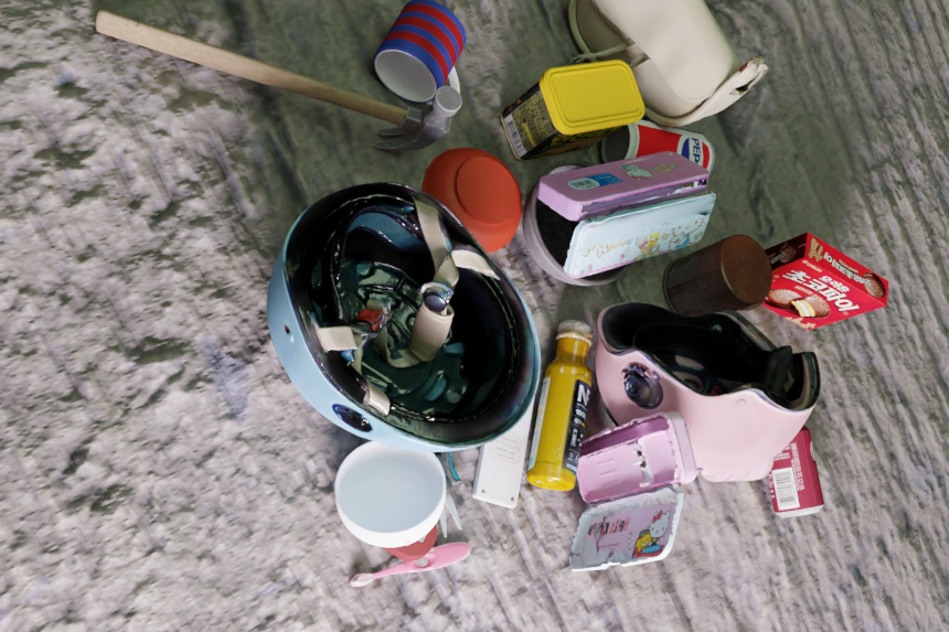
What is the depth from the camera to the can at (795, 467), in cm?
128.7
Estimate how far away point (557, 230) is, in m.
1.12
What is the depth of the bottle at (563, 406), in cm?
111.1
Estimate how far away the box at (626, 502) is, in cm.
104.6
